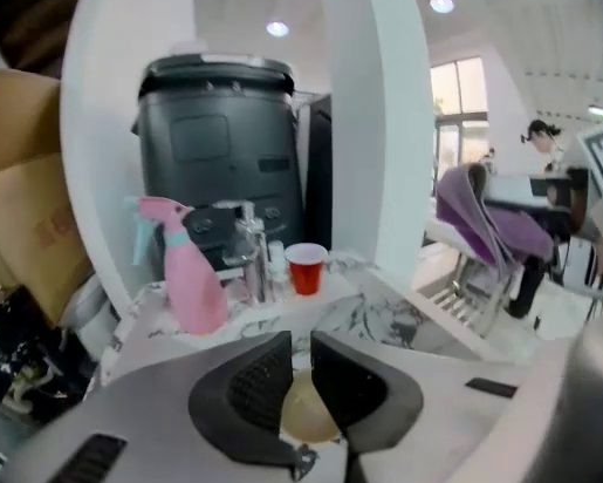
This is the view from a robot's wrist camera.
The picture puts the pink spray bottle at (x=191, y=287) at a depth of 20.7 cm.
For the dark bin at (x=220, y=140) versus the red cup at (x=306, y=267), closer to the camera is the red cup.
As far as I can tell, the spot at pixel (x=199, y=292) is 21.4 cm from the camera.
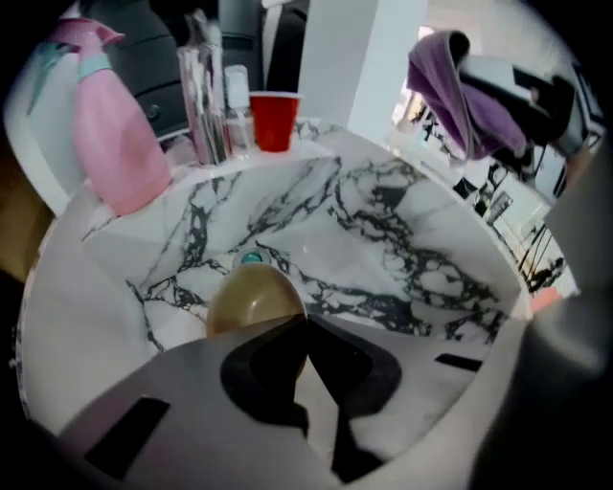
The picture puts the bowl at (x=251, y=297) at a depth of 12.7 cm.
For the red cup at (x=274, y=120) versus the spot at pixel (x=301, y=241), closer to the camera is the red cup at (x=274, y=120).
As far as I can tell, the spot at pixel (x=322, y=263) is 24.3 cm from the camera.
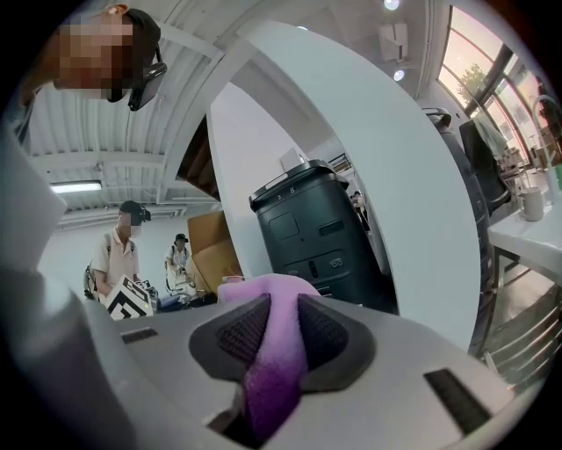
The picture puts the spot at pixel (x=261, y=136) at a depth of 168.0 cm.
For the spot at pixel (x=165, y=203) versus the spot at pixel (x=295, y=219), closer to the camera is the spot at pixel (x=295, y=219).
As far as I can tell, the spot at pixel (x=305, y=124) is 331.2 cm from the camera.
